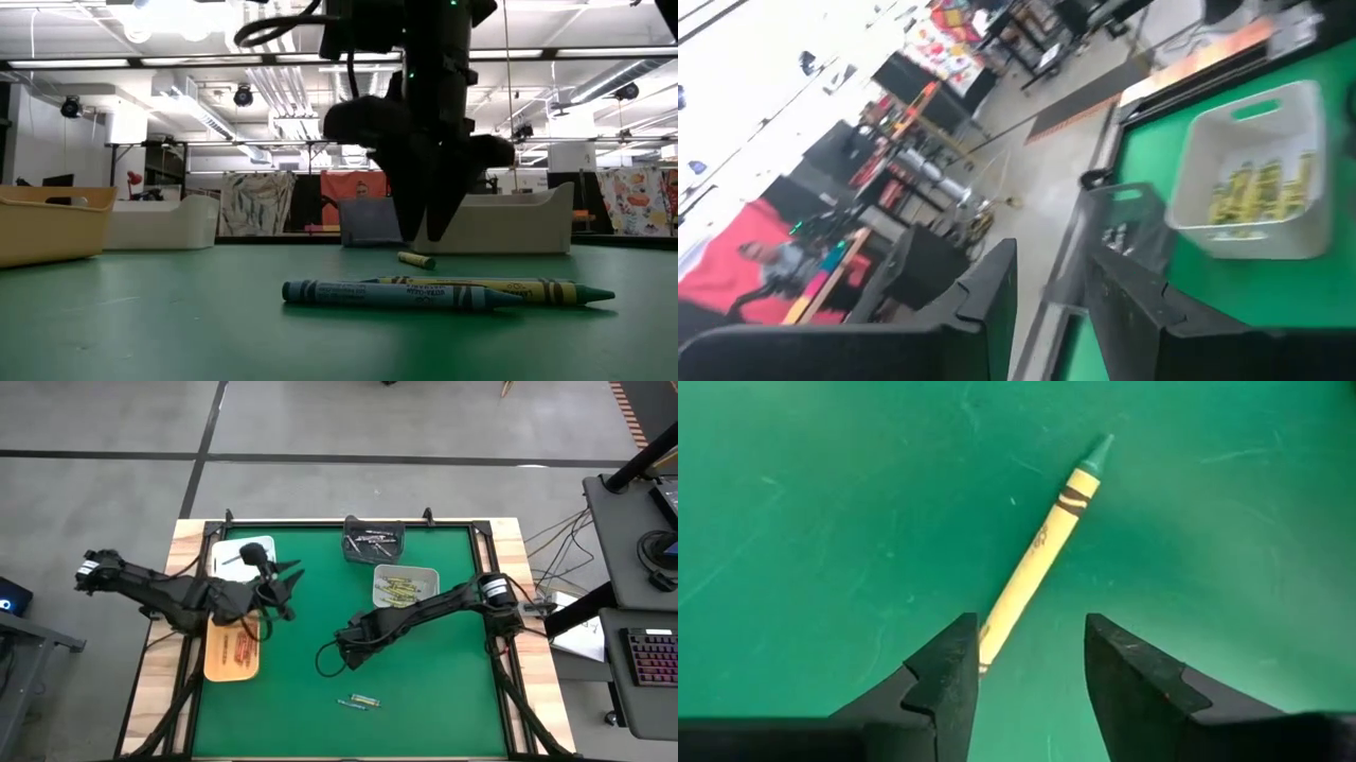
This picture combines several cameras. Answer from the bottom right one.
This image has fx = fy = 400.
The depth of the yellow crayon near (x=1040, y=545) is 12.5 cm.
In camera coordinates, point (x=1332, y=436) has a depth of 11.9 cm.
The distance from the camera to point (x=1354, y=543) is 12.7 cm.
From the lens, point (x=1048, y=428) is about 11.9 cm away.
